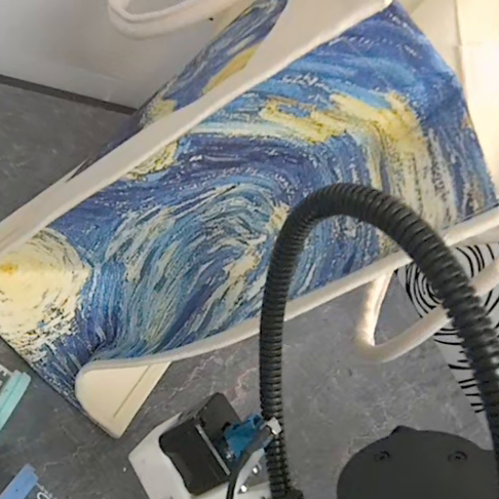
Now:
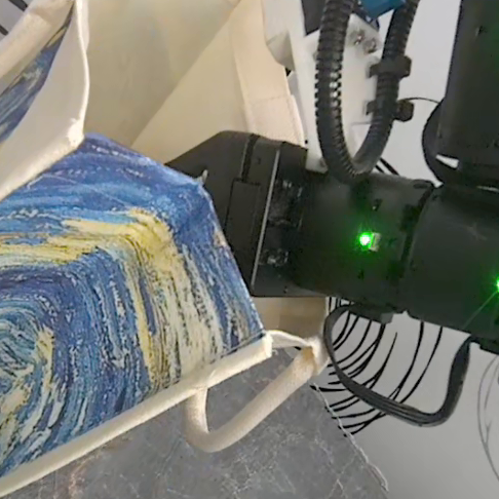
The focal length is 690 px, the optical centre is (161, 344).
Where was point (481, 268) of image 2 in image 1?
moved
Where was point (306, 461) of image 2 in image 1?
[437, 420]
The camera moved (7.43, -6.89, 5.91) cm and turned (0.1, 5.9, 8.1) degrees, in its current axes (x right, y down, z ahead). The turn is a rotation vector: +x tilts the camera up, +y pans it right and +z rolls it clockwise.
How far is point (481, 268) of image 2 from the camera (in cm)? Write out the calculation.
Same point in image 1: it moved, so can't triangulate
Depth by eye ≈ 26.6 cm
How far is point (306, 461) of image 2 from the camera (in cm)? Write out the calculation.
Same point in image 1: (437, 420)
Lens distortion: small, but non-square pixels can throw off triangulation
Depth by eye ≈ 67.1 cm
